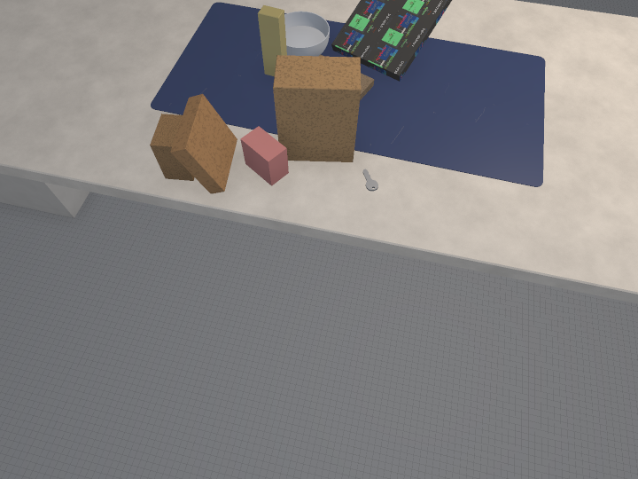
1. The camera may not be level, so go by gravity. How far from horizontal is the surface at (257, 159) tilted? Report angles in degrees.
89
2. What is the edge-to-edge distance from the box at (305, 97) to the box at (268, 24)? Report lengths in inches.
4.7
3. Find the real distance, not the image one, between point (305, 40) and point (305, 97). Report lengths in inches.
11.9
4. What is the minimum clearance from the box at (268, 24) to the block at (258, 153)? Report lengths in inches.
6.4
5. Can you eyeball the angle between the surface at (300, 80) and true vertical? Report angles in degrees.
90
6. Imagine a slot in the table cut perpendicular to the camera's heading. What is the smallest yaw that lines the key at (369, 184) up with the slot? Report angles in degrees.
72
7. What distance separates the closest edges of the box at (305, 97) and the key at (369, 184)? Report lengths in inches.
0.8
